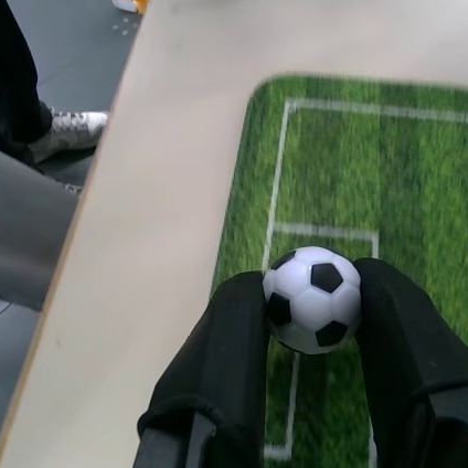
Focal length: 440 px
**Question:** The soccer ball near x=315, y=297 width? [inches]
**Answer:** 0.7 inches

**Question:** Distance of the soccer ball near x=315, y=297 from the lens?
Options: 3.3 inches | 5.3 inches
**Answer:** 3.3 inches

